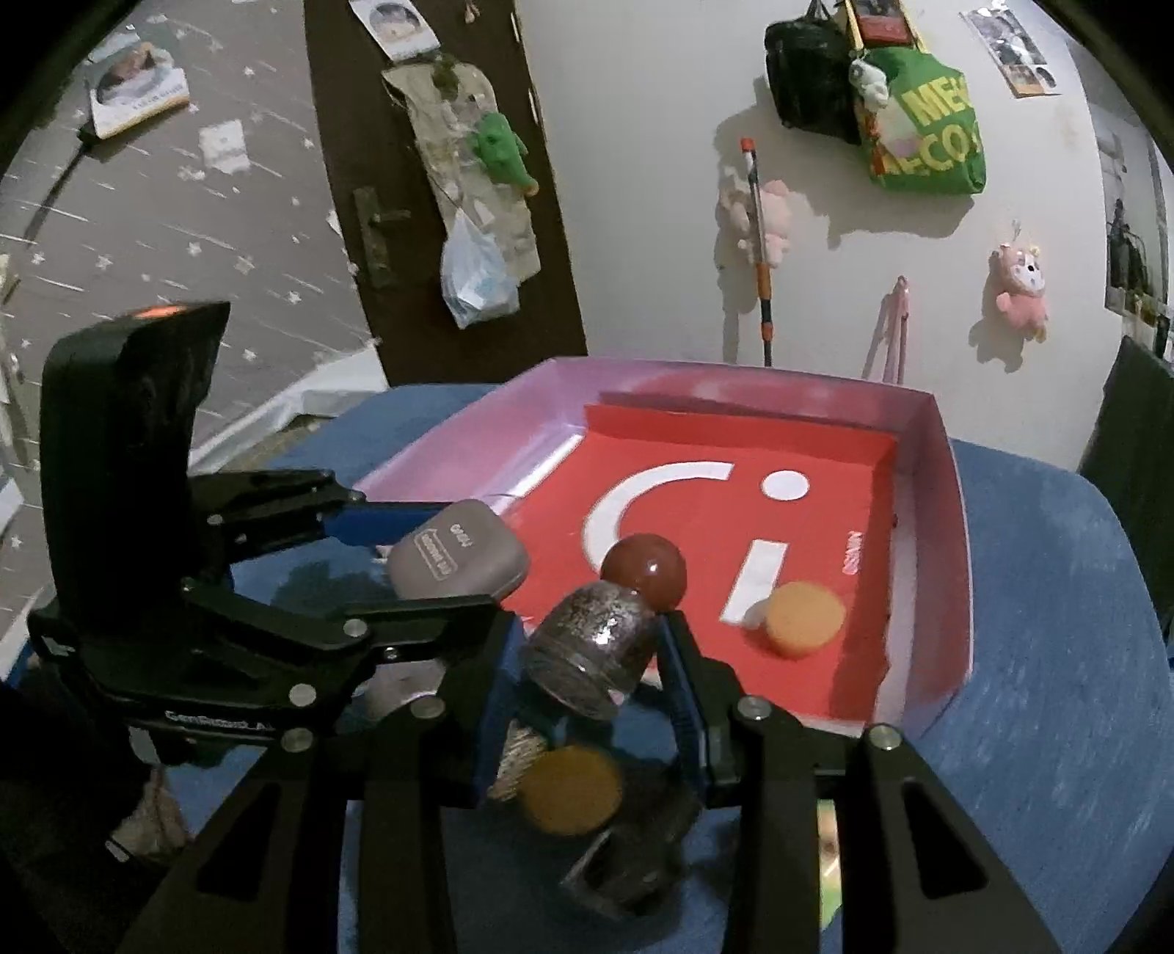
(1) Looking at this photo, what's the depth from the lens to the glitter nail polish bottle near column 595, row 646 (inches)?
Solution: about 4.2in
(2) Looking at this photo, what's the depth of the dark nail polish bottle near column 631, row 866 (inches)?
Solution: about 4.5in
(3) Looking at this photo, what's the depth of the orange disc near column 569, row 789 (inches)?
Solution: about 5.7in
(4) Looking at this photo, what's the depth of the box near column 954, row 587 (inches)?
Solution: about 5.2in
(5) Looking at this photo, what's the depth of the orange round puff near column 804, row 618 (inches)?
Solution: about 7.1in
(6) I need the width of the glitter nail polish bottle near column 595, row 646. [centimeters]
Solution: about 2.9cm
